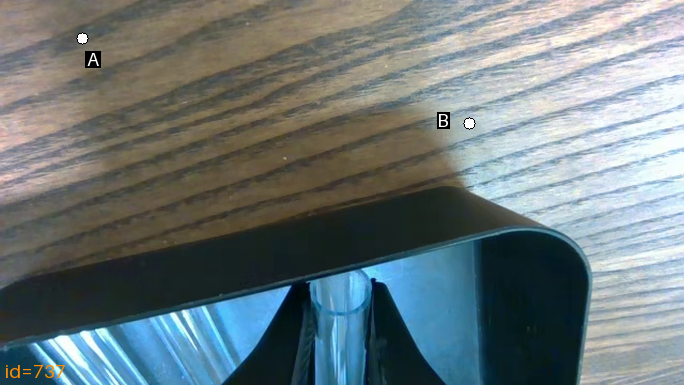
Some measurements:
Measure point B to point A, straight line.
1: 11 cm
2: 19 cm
1

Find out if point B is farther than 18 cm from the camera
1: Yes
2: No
2

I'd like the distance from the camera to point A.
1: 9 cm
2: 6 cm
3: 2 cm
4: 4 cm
1

